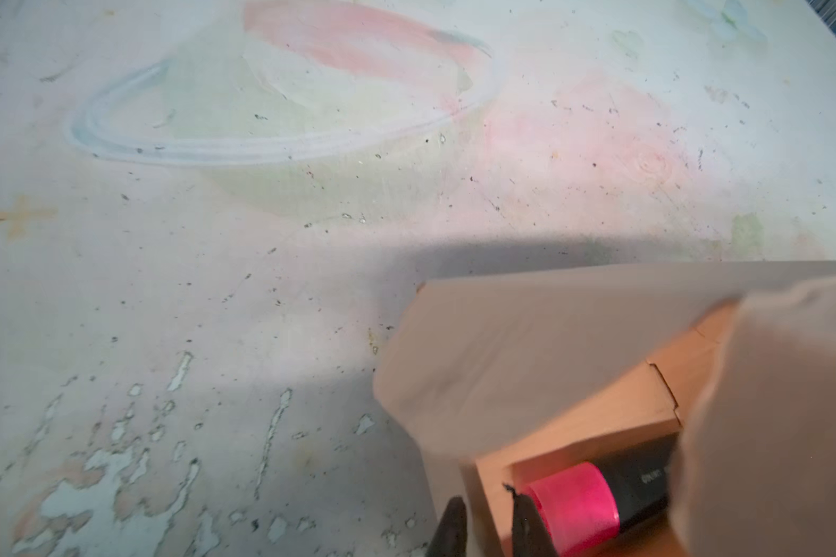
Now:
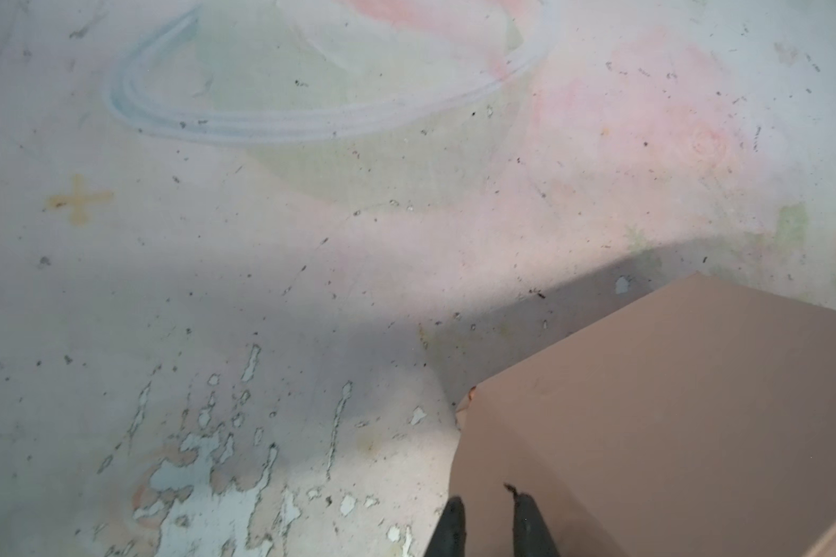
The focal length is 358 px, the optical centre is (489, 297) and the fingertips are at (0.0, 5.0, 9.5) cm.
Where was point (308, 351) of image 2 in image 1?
[245, 358]
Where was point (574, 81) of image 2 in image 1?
[522, 114]
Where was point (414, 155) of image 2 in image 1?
[368, 175]
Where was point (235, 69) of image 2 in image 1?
[197, 106]
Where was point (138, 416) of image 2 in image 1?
[40, 432]
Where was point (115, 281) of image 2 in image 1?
[42, 291]
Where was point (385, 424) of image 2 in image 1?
[327, 435]
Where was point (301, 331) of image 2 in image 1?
[239, 338]
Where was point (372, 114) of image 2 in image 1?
[328, 141]
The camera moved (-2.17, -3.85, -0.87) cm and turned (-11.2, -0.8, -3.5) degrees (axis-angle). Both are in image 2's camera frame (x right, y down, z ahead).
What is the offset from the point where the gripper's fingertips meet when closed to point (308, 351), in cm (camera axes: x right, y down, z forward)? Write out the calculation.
Same point in image 1: (245, 358)
Lens distortion: small
Corrected for the turn = (245, 358) rotated by (11.2, 0.8, 3.5) degrees = (254, 273)
Disparity in y = 273 − 351 = -78 px
Pixels from centre = 273 − 297 = -24 px
Depth = (focal length × move down − pixels from centre × move ahead) / disparity = (358 × (-3.85) − (-24) × (-0.87)) / (-78) = (-1378.3 − 20.88) / (-78) = -1399.18 / (-78) = 17.9 cm
Right of the camera ≈ -9.0 cm
Down from the camera ≈ 2.5 cm
Offset = (right, down, depth) − fingertips = (-9.0, 2.5, 17.9) − (0.0, 5.0, 9.5) = (-9.0, -2.5, 8.4) cm
Would closing now pinch that exact spot? no
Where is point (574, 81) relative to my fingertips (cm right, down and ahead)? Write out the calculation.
Same point in image 1: (522, 114)
Lens distortion: small
Corrected for the turn = (522, 114) rotated by (11.2, 0.8, 3.5) degrees = (547, 17)
Disparity in y = 17 − 81 = -64 px
Pixels from centre = 17 − 297 = -280 px
Depth = (focal length × move down − pixels from centre × move ahead) / disparity = (358 × (-3.85) − (-280) × (-0.87)) / (-64) = (-1378.3 − 243.6) / (-64) = -1621.9 / (-64) = 25.3 cm
Right of the camera ≈ 6.0 cm
Down from the camera ≈ -14.4 cm
Offset = (right, down, depth) − fingertips = (6.0, -14.4, 25.3) − (0.0, 5.0, 9.5) = (6.0, -19.4, 15.8) cm
Would closing now pinch that exact spot? no
